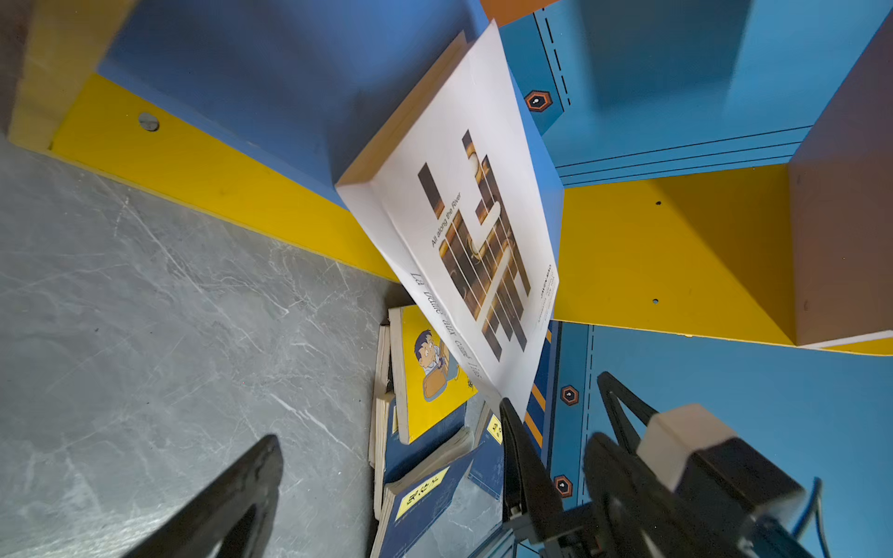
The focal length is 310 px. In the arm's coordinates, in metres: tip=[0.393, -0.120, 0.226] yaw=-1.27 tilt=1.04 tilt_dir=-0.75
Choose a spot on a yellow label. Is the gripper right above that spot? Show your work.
Yellow label: pixel (432, 483)
Going straight down, the gripper lands at: (173, 351)
Offset right in the image: about 0.258 m
Offset up in the image: about -0.212 m
Image right, in the arm's axes = (cos(yaw), sin(yaw)) = (cos(-1.27), sin(-1.27)) = (0.296, -0.955)
Image up, in the arm's axes = (-sin(yaw), cos(yaw)) = (0.955, 0.296)
Move = offset right * image right + offset up * image up = 0.258 * (0.296, -0.955) + (-0.212) * (0.955, 0.296) = (-0.126, -0.309) m
Goal = tip + move = (0.393, -0.120) + (-0.126, -0.309) = (0.267, -0.429) m
Distance to move = sqrt((-0.126)^2 + (-0.309)^2) = 0.334 m
Lined up (within 0.02 m)? 0.334 >= 0.02, so no
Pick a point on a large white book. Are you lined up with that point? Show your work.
Large white book: pixel (438, 190)
Going straight down, the gripper lands at: (173, 351)
Offset right in the image: about 0.068 m
Offset up in the image: about 0.092 m
Image right, in the arm's axes = (cos(yaw), sin(yaw)) = (cos(-1.27), sin(-1.27)) = (0.296, -0.955)
Image up, in the arm's axes = (-sin(yaw), cos(yaw)) = (0.955, 0.296)
Move = offset right * image right + offset up * image up = 0.068 * (0.296, -0.955) + 0.092 * (0.955, 0.296) = (0.108, -0.038) m
Goal = tip + move = (0.393, -0.120) + (0.108, -0.038) = (0.501, -0.158) m
Distance to move = sqrt(0.108^2 + (-0.038)^2) = 0.114 m
Lined up (within 0.02 m)? 0.114 >= 0.02, so no
